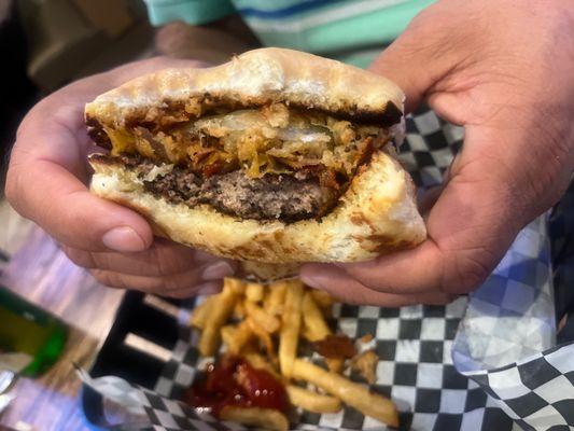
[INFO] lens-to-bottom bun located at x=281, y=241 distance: 313 mm
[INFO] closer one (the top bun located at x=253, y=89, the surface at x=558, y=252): the top bun located at x=253, y=89
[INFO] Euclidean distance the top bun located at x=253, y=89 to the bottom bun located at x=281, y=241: 52 mm
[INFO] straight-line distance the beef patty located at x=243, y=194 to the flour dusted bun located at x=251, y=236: 15 mm
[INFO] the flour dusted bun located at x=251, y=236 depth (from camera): 314 mm
